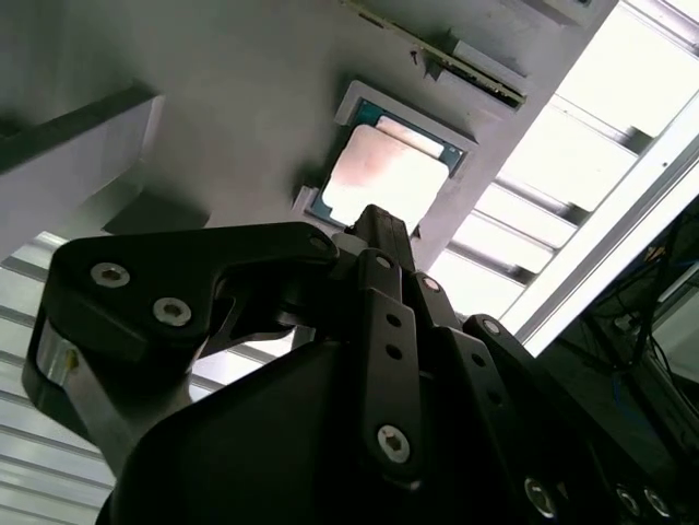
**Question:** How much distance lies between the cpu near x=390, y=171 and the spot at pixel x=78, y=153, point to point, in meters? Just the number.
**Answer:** 0.110

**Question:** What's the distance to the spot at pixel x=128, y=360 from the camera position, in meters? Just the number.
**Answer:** 0.071

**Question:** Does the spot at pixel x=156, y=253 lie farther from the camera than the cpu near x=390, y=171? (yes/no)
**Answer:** No

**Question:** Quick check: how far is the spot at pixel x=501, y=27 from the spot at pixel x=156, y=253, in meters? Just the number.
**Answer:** 0.148

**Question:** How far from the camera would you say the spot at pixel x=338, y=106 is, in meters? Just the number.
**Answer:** 0.178

